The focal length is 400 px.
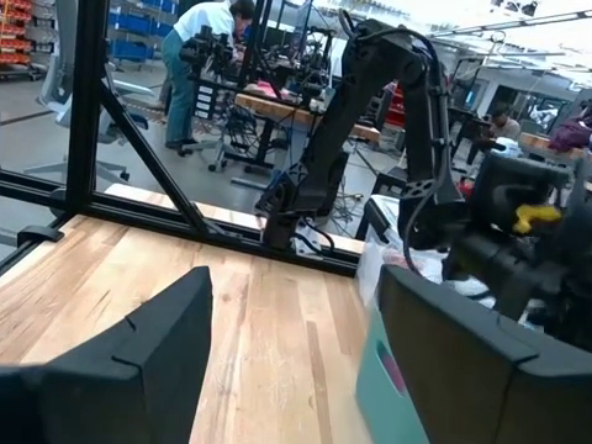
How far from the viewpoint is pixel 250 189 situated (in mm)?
3200

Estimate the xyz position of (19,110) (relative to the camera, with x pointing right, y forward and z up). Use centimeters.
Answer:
(-265.8, 356.3, 107.4)

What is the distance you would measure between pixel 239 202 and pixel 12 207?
1.41m

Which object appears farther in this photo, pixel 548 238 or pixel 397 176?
pixel 397 176

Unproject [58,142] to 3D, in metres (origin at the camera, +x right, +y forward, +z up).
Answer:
(-1.931, 3.060, 0.648)

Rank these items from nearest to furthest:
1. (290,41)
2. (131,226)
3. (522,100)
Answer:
1. (131,226)
2. (290,41)
3. (522,100)

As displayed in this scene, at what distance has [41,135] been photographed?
310.3 cm

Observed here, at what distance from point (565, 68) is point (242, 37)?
3.77 metres

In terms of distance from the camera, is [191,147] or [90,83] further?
[191,147]

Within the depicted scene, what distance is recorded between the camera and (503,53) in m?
4.84

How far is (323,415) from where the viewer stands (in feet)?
1.43

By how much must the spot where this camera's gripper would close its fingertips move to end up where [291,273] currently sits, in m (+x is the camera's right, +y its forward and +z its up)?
(-0.009, 0.592, -0.071)

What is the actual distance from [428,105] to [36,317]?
52.2 cm

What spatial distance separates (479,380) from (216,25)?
318.8 cm

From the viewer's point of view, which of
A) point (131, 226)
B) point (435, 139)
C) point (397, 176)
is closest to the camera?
point (435, 139)

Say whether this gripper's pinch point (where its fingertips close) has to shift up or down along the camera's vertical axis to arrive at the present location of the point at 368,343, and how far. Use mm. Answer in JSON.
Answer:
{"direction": "down", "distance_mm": 115}

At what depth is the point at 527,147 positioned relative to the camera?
1794 mm

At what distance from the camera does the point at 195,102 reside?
3.08 meters

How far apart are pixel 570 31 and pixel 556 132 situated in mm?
3821

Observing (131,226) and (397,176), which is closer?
(131,226)

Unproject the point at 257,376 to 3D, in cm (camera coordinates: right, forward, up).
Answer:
(-4.5, 45.6, -17.7)

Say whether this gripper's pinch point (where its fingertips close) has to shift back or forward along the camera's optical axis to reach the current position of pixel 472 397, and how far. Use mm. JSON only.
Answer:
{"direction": "back", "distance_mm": 39}

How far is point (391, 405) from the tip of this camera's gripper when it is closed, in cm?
33.0

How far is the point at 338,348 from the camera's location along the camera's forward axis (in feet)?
1.80

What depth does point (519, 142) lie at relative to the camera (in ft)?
6.03

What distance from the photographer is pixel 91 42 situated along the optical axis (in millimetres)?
563

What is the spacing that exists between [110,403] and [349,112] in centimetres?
57.8
